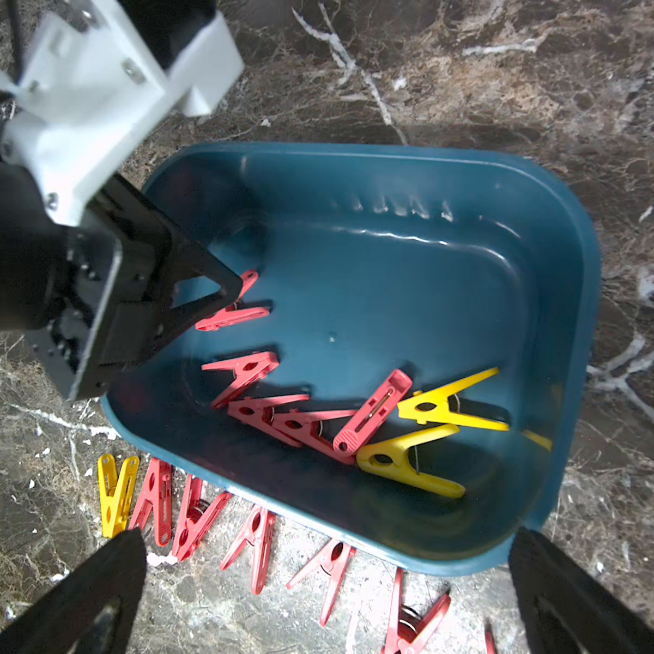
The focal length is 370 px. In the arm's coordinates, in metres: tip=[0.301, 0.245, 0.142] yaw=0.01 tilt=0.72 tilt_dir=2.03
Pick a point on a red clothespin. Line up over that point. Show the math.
Red clothespin: pixel (335, 555)
Where the gripper would land: (401, 472)
Error right in the image ≈ -0.040 m
Error up in the image ≈ -0.048 m
Image right, in the arm's axes = (cos(yaw), sin(yaw)) = (cos(0.01), sin(0.01)) = (1.000, 0.010)
Image up, in the arm's axes = (-sin(yaw), cos(yaw)) = (-0.010, 1.000)
Move = error right × image right + error up × image up = -0.040 × (1.000, 0.010) + (-0.048) × (-0.010, 1.000) = (-0.040, -0.048) m
New position = tip + move = (0.301, 0.245) + (-0.040, -0.048) = (0.261, 0.197) m
Distance to move = √((-0.040)² + (-0.048)²) = 0.062 m
Lined up before the move (within 0.02 m)? 0.062 ≥ 0.02, so no
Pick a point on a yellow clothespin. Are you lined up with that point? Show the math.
Yellow clothespin: pixel (437, 414)
Where the gripper would land: (401, 472)
Error right in the image ≈ 0.020 m
Error up in the image ≈ 0.029 m
Image right, in the arm's axes = (cos(yaw), sin(yaw)) = (cos(0.01), sin(0.01)) = (1.000, 0.010)
Image up, in the arm's axes = (-sin(yaw), cos(yaw)) = (-0.010, 1.000)
Move = error right × image right + error up × image up = 0.020 × (1.000, 0.010) + 0.029 × (-0.010, 1.000) = (0.020, 0.029) m
New position = tip + move = (0.301, 0.245) + (0.020, 0.029) = (0.321, 0.274) m
Distance to move = √(0.020² + 0.029²) = 0.035 m
Lined up (within 0.02 m)? 0.035 ≥ 0.02, so no
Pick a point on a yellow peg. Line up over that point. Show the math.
Yellow peg: pixel (114, 489)
Where the gripper would land: (401, 472)
Error right in the image ≈ -0.220 m
Error up in the image ≈ -0.028 m
Image right, in the arm's axes = (cos(yaw), sin(yaw)) = (cos(0.01), sin(0.01)) = (1.000, 0.010)
Image up, in the arm's axes = (-sin(yaw), cos(yaw)) = (-0.010, 1.000)
Move = error right × image right + error up × image up = -0.220 × (1.000, 0.010) + (-0.028) × (-0.010, 1.000) = (-0.220, -0.030) m
New position = tip + move = (0.301, 0.245) + (-0.220, -0.030) = (0.081, 0.215) m
Distance to move = √((-0.220)² + (-0.030)²) = 0.222 m
Lined up before the move (within 0.02 m)? 0.222 ≥ 0.02, so no
